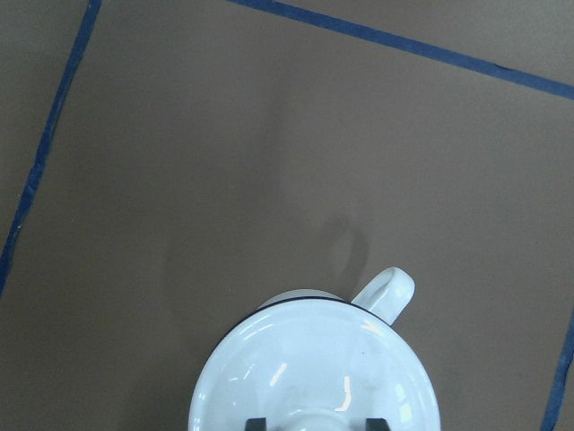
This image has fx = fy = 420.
Depth of point (402, 29) from the viewer?
A: 300 millimetres
B: 205 millimetres
Answer: A
How much is the distance from point (526, 301) to point (402, 29)?
A: 401 millimetres
B: 210 millimetres
Answer: B
Depth reading at point (534, 177)?
A: 185 millimetres
B: 460 millimetres
C: 292 millimetres
D: 725 millimetres
Answer: C
I want to know how far point (526, 301) is from the camera.
A: 145 millimetres
B: 287 millimetres
Answer: B
Distance of point (87, 226) from the lens?
A: 179 millimetres
B: 492 millimetres
C: 297 millimetres
Answer: C
Find the depth of point (446, 303).
A: 288 millimetres
B: 505 millimetres
Answer: A
What depth would a depth sensor at the camera report for point (534, 322)?
A: 186 millimetres
B: 286 millimetres
Answer: B
